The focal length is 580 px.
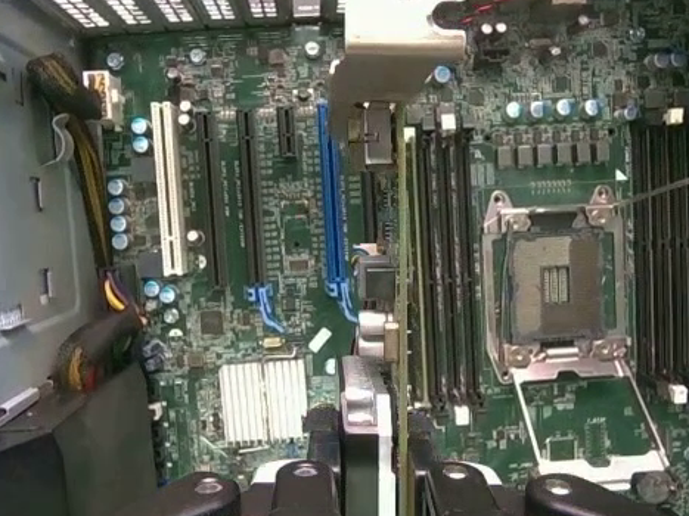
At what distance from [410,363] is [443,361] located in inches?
0.69

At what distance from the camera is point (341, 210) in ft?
0.984

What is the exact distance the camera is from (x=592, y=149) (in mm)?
303

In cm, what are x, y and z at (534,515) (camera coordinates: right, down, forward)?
(3.2, 4.3, 9.8)

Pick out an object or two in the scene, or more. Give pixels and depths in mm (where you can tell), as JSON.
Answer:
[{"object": "gpu", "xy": [381, 258]}, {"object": "silver metal end bracket", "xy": [394, 28]}, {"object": "bare silver CPU socket", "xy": [555, 280], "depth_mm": 310}, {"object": "green motherboard", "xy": [278, 230], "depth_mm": 301}]

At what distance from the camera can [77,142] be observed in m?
0.266

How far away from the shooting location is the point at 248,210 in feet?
0.979

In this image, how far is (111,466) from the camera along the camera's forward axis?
23.2cm

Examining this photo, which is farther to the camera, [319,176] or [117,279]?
[319,176]

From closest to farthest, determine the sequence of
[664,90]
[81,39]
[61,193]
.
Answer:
[61,193] < [81,39] < [664,90]

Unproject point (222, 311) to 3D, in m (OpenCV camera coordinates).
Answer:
(-0.064, 0.028, 0.303)

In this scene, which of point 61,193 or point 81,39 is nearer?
point 61,193

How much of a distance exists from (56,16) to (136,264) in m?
0.122

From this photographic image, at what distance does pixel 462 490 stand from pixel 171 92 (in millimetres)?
252

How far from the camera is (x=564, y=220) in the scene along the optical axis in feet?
1.008

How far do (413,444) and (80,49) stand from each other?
0.258 meters

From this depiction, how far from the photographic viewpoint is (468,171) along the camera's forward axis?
30.2 cm

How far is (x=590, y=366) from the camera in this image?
30.5 cm
